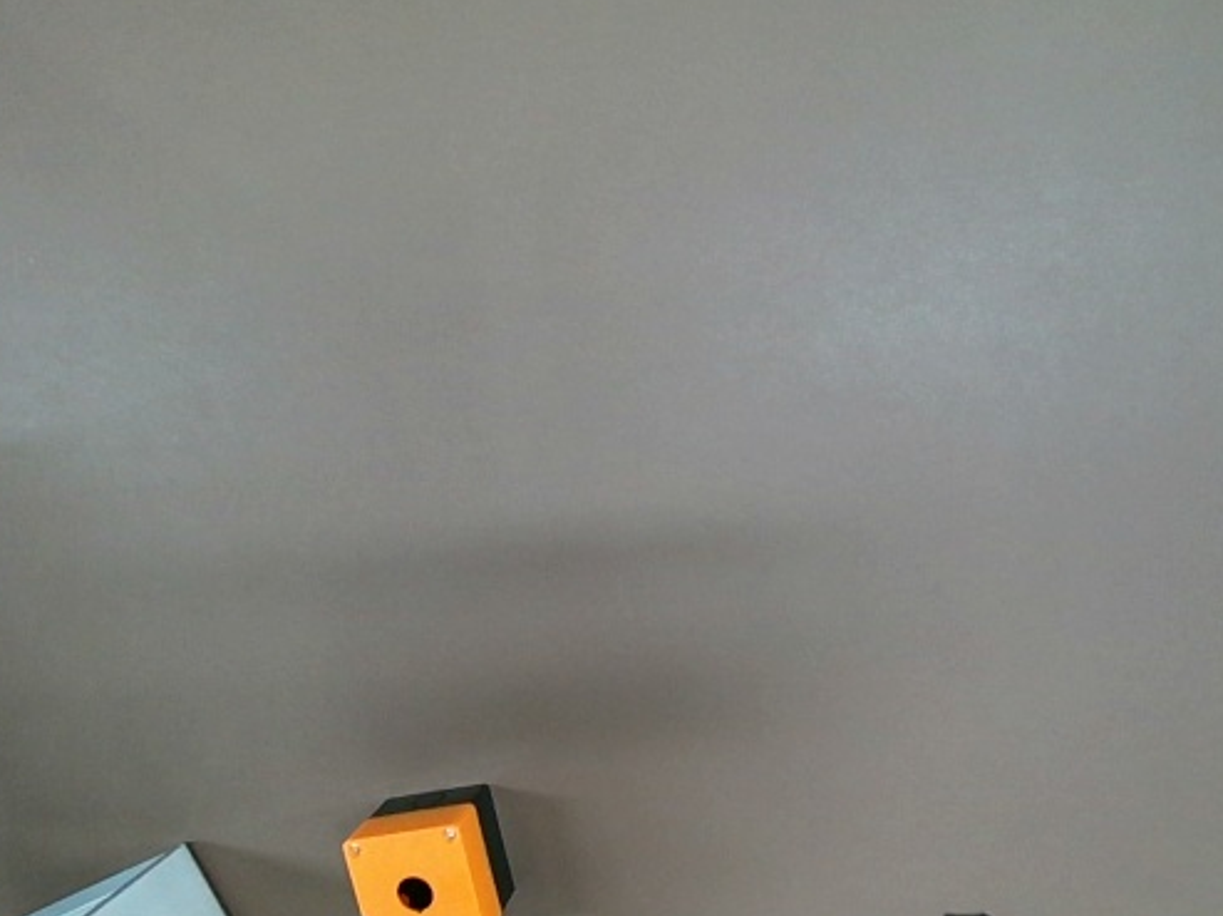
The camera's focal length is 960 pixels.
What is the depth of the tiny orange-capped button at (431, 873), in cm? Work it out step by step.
Real size: about 8.9 cm
Edge pixels: (355, 892), (505, 856)
Size in pixels = sqrt((505 - 355)^2 + (892 - 856)^2) = 154 px
Distance = focal length * real size / size in pixels = 960 * 8.9 / 154 = 55.5 cm
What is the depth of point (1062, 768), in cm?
58.9
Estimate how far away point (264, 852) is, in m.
0.629
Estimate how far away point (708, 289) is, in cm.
54.6
